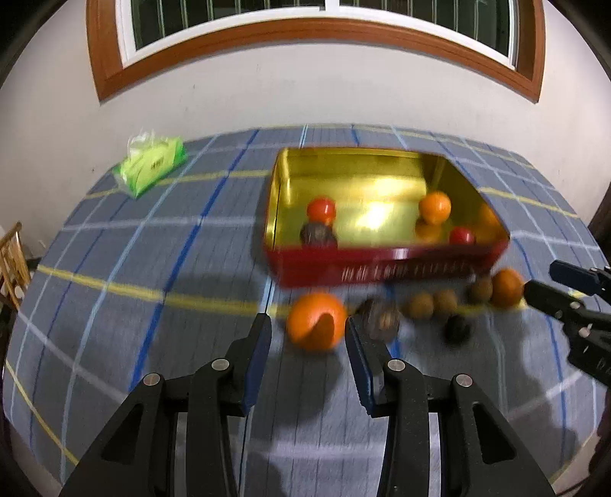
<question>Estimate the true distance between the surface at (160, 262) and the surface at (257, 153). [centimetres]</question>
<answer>Roughly 25.6 centimetres.</answer>
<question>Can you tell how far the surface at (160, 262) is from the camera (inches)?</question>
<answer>Roughly 8.9 inches.</answer>
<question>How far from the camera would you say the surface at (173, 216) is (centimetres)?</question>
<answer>Roughly 27.6 centimetres.</answer>
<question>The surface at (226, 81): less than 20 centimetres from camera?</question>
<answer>No.</answer>
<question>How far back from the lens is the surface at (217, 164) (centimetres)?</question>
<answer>Roughly 36.6 centimetres.</answer>
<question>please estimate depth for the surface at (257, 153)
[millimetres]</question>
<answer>Roughly 380 millimetres.</answer>
